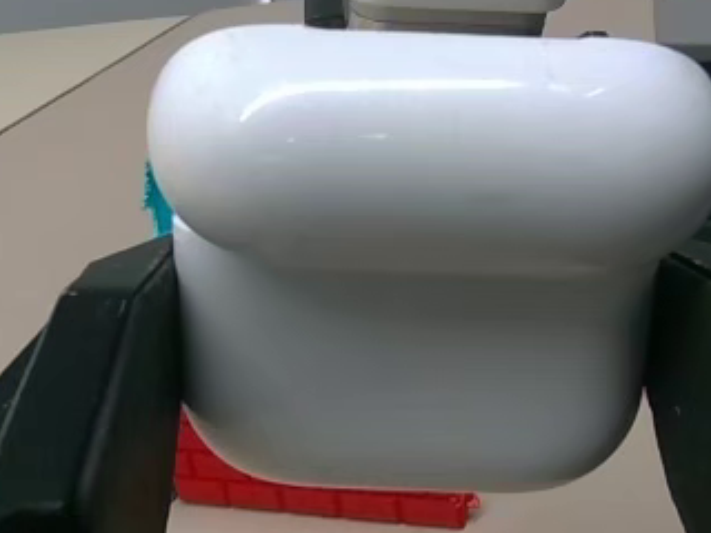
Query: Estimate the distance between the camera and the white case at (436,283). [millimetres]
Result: Close to 82 mm.
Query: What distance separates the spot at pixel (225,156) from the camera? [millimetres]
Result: It's 72 mm away.
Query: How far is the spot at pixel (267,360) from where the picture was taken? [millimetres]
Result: 85 mm, roughly.
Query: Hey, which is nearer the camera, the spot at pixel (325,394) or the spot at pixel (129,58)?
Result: The spot at pixel (325,394) is closest.
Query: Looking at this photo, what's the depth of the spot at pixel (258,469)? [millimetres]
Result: About 92 mm from the camera.
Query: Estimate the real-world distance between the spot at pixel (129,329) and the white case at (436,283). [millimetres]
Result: I'd say 28 mm.
